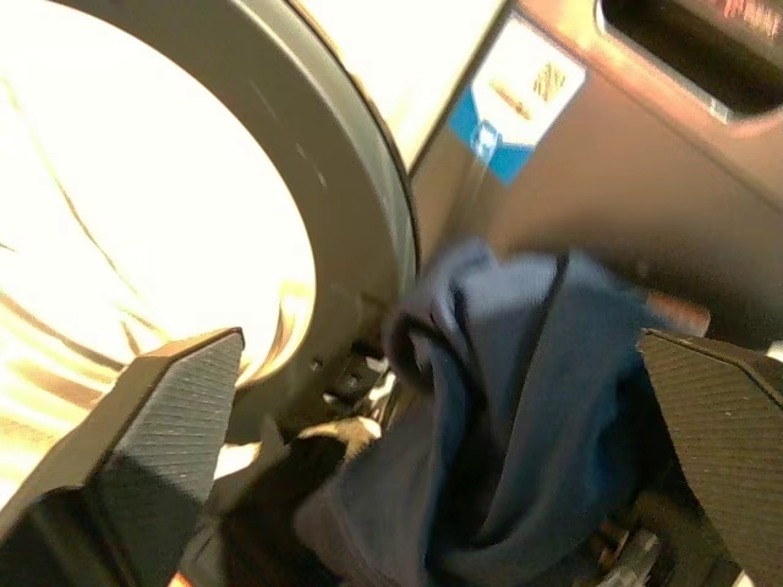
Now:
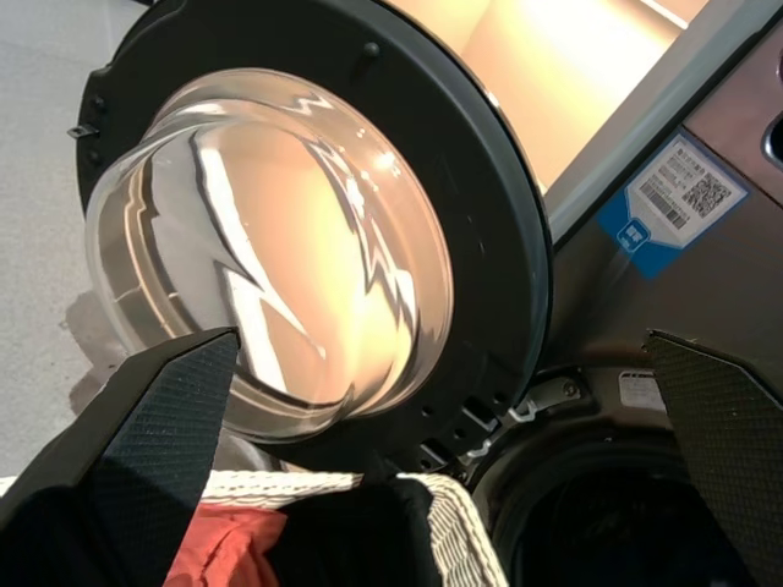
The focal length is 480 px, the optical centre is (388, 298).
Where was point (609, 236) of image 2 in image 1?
[463, 145]
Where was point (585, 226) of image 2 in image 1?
[439, 137]
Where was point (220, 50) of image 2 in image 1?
out of view
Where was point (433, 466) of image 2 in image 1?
[341, 412]
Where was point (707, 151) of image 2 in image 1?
[542, 31]
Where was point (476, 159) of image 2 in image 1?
[289, 79]
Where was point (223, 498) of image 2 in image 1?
hidden
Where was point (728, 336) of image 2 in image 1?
[589, 231]
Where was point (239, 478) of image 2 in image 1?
hidden
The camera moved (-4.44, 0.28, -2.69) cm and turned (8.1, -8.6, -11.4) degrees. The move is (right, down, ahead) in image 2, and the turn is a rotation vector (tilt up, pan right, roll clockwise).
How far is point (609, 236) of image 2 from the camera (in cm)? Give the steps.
Match in image 1: (463, 145)
Lens distortion: small
Corrected for the turn = (463, 145) rotated by (-8.1, 8.6, 11.4) degrees = (558, 237)
Parallax in x = 558 - 609 = -51 px
Pixels from centre = 558 - 388 = 170 px
Depth = (focal length × move right - pixels from centre × move ahead) / parallax = (480 × (-4.44) - 170 × (-2.69)) / (-51) = (-2131.2 - (-457.3)) / (-51) = -1673.9 / (-51) = 32.8 cm
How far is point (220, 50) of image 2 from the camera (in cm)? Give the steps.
Match in image 1: out of view, so can't triangulate
Depth by eye ≈ 29.9 cm
